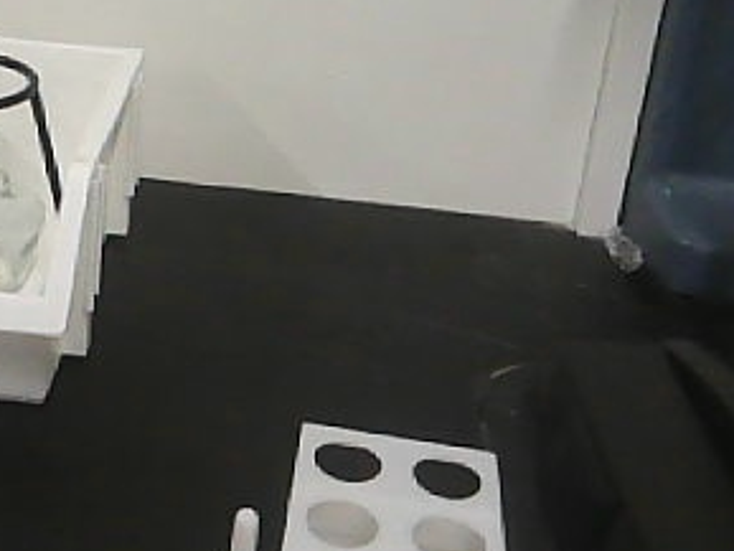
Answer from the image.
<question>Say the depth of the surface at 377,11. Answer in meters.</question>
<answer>0.791 m.</answer>
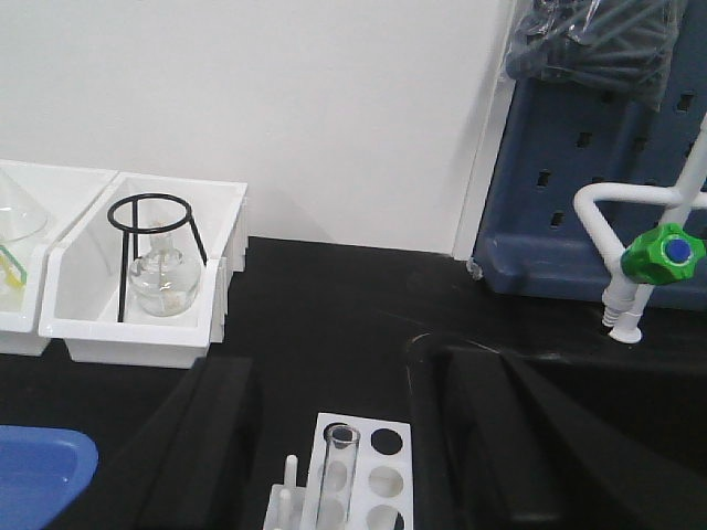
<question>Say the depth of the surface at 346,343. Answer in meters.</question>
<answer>0.612 m.</answer>
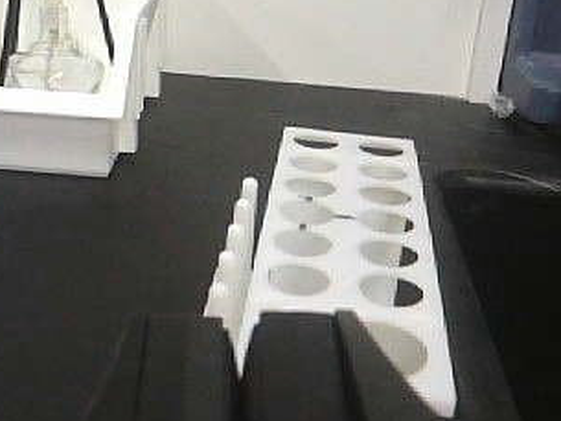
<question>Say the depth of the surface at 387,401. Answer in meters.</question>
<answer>0.097 m.</answer>
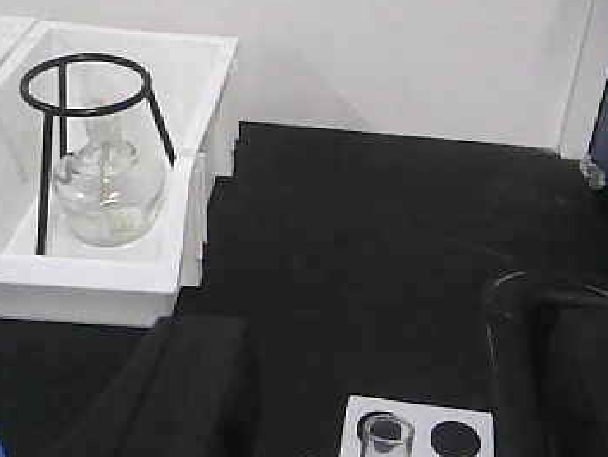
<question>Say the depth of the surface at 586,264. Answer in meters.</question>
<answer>0.641 m.</answer>
